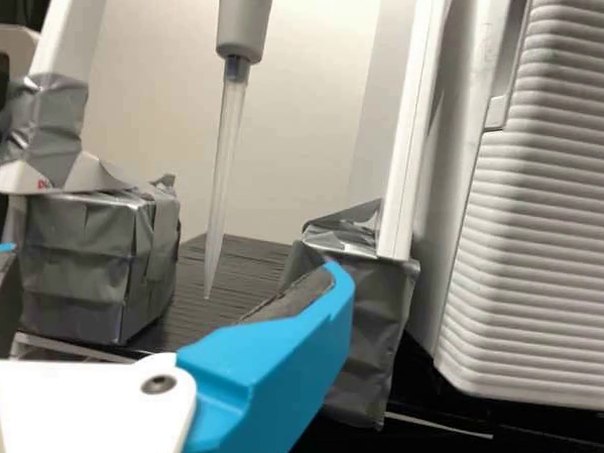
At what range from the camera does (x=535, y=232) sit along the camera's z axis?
10.22 inches

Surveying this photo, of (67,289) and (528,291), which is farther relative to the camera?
(67,289)

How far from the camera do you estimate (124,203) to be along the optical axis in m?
0.335

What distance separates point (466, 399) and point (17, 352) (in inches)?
14.15

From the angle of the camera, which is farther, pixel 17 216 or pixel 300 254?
pixel 17 216

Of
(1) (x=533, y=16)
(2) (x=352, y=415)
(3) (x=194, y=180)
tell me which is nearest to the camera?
(1) (x=533, y=16)

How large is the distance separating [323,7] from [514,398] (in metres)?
0.762

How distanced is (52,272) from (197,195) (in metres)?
0.573

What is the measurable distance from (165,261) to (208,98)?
559mm

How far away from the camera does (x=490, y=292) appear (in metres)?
0.265

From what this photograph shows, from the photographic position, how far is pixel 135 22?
0.882 metres

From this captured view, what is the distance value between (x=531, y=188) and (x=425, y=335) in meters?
0.131

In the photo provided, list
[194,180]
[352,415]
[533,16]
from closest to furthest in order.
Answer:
[533,16], [352,415], [194,180]

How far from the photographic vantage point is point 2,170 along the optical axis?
1.039 feet

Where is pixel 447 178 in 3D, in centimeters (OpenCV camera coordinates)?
(10.7, -3.6, 32.6)

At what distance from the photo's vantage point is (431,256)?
0.334 meters

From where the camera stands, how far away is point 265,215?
2.973 feet

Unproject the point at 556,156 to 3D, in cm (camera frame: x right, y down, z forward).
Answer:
(14.4, -4.0, 25.3)

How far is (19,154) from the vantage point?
12.49 inches

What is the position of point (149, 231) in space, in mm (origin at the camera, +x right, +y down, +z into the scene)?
(-125, 4, 360)

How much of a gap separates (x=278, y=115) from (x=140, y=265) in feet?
1.925

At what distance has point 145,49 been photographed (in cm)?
88.6

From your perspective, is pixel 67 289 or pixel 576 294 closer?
pixel 576 294
